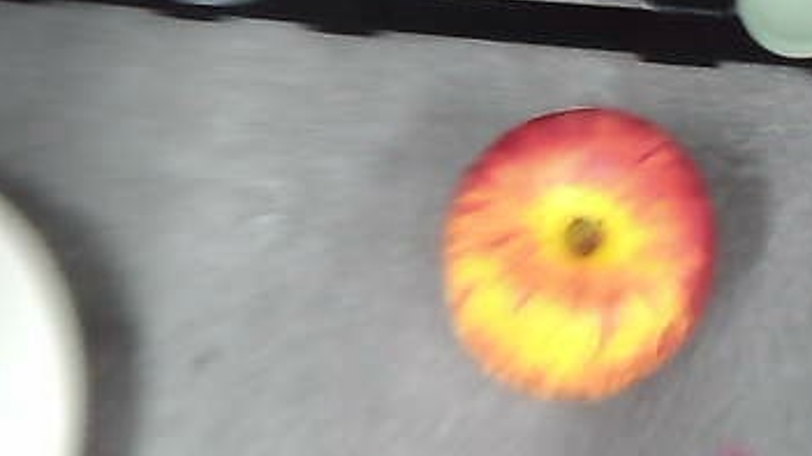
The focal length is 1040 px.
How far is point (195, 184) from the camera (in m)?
0.342
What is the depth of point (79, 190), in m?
0.348
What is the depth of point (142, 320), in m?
0.331
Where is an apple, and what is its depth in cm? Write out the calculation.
Position in the image: (579, 234)
Edges: (579, 109), (579, 396)
Size in the image = 396 - 109 = 287 px
Actual size ≈ 7.1 cm
Distance from the camera = focal length · actual size / size in the image = 1040 · 7.1 / 287 = 25.7 cm
